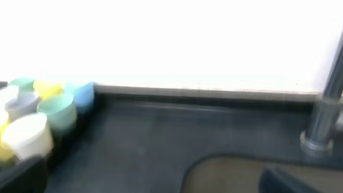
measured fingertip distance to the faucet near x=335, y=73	14.4 inches
